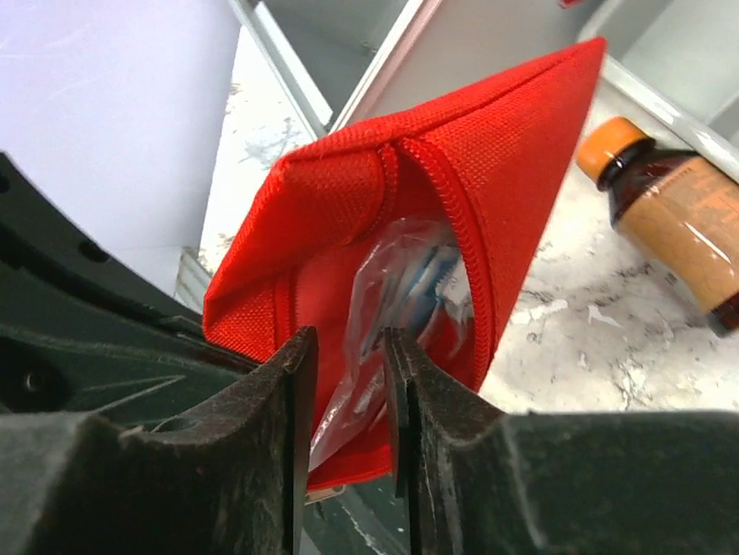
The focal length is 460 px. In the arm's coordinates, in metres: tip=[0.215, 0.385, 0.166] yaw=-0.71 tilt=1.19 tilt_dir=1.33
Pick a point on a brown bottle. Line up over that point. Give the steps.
Brown bottle: at (673, 202)
Where the gripper would land: (358, 335)
Error right in the picture ≈ 0.069 m
Error up in the picture ≈ 0.050 m
Picture right, in the arm's axes = (cos(yaw), sin(yaw)) = (cos(-0.71), sin(-0.71)) = (0.758, -0.652)
Picture up, in the arm's axes = (-sin(yaw), cos(yaw)) = (0.652, 0.758)
Move = error right × picture right + error up × picture up = 0.069 × (0.758, -0.652) + 0.050 × (0.652, 0.758) = (0.085, -0.007) m
Target = tip + move = (0.215, 0.385) + (0.085, -0.007) = (0.300, 0.378) m
Length of the move = √(0.085² + (-0.007)²) = 0.085 m
Lined up before moving (within 0.02 m)? 0.085 ≥ 0.02, so no
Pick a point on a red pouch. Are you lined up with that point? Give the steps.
Red pouch: at (478, 156)
Where the gripper would land: (358, 335)
Error right in the picture ≈ 0.053 m
Error up in the picture ≈ 0.046 m
Picture right, in the arm's axes = (cos(yaw), sin(yaw)) = (cos(-0.71), sin(-0.71)) = (0.758, -0.652)
Picture up, in the arm's axes = (-sin(yaw), cos(yaw)) = (0.652, 0.758)
Move = error right × picture right + error up × picture up = 0.053 × (0.758, -0.652) + 0.046 × (0.652, 0.758) = (0.070, 0.000) m
Target = tip + move = (0.215, 0.385) + (0.070, 0.000) = (0.285, 0.385) m
Length of the move = √(0.070² + 0.000²) = 0.070 m
Lined up (within 0.02 m)? 0.070 ≥ 0.02, so no
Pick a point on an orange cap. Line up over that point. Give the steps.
Orange cap: at (617, 133)
Where the gripper would land: (358, 335)
Error right in the picture ≈ 0.048 m
Error up in the picture ≈ 0.086 m
Picture right, in the arm's axes = (cos(yaw), sin(yaw)) = (cos(-0.71), sin(-0.71)) = (0.758, -0.652)
Picture up, in the arm's axes = (-sin(yaw), cos(yaw)) = (0.652, 0.758)
Move = error right × picture right + error up × picture up = 0.048 × (0.758, -0.652) + 0.086 × (0.652, 0.758) = (0.092, 0.034) m
Target = tip + move = (0.215, 0.385) + (0.092, 0.034) = (0.307, 0.419) m
Length of the move = √(0.092² + 0.034²) = 0.098 m
Lined up before moving (within 0.02 m)? 0.098 ≥ 0.02, so no
